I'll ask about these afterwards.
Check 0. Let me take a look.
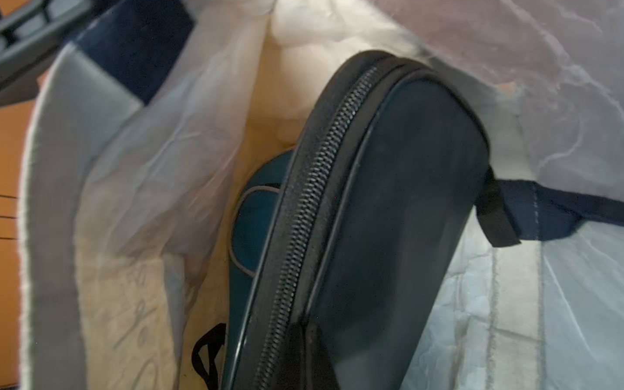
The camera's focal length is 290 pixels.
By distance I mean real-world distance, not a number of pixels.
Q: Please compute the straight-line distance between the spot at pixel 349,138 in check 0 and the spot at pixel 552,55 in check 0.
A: ~22.1 centimeters
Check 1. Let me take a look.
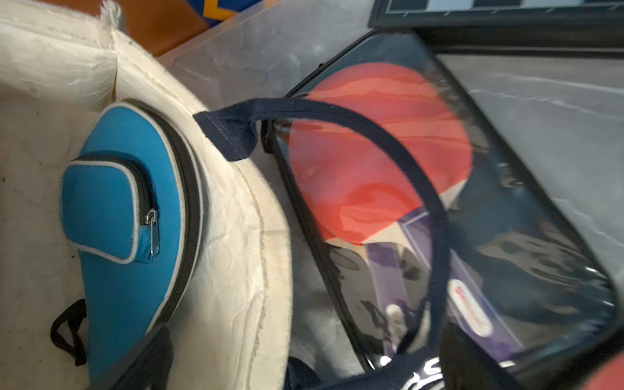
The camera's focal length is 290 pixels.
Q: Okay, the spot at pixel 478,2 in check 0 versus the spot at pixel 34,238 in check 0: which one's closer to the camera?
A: the spot at pixel 34,238 in check 0
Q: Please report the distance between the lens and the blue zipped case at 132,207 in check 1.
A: ~22.7 centimeters
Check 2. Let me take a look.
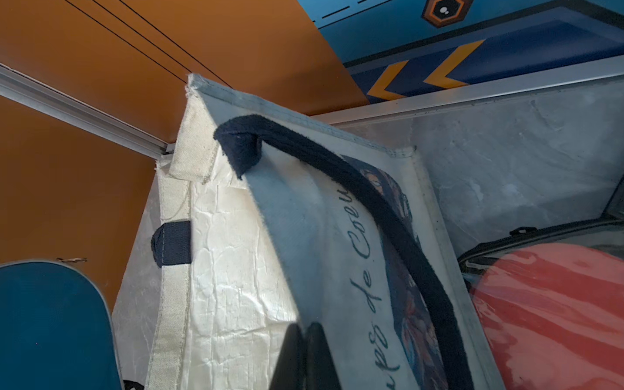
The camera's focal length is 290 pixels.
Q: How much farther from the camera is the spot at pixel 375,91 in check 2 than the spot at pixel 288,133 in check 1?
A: 15.2 centimeters
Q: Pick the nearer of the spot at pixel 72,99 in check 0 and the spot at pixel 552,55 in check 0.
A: the spot at pixel 72,99 in check 0
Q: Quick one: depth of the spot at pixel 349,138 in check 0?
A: ~9.4 centimeters
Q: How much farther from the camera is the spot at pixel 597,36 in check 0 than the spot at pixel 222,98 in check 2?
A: 3.7 centimeters
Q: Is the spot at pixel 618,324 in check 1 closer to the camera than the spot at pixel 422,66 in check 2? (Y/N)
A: Y
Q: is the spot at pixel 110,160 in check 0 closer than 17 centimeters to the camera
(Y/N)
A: Y
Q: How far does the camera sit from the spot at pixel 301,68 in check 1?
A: ~35.0 centimeters
